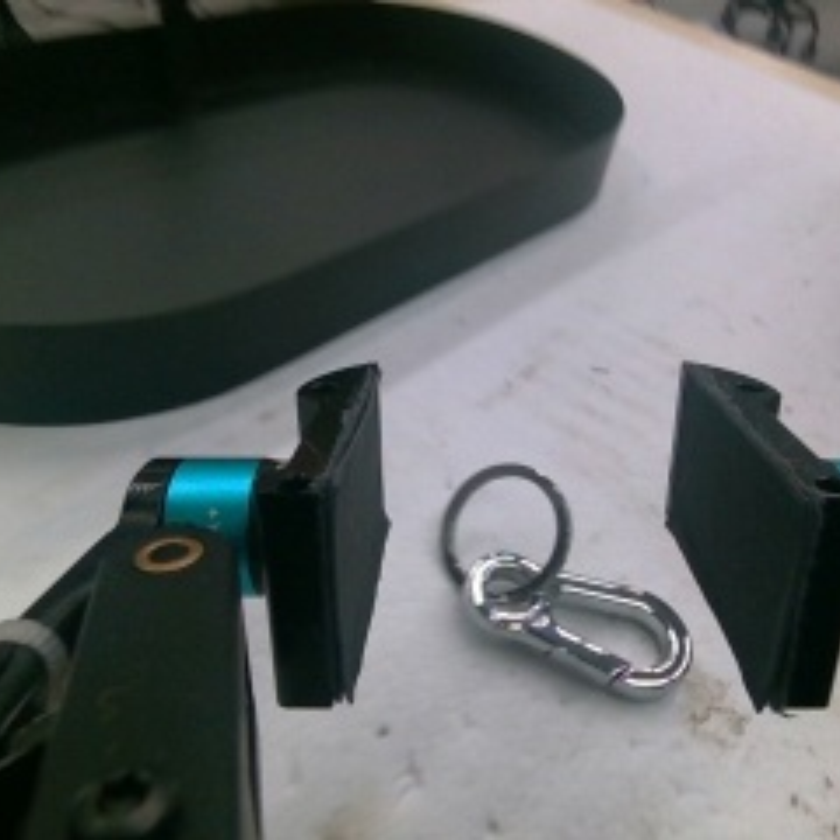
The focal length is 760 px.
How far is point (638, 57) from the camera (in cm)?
44.5
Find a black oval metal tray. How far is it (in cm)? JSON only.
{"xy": [78, 222], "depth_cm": 23.8}
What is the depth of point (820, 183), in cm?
35.7
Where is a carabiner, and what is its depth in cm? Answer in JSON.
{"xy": [516, 621], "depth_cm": 15.5}
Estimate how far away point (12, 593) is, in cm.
14.7
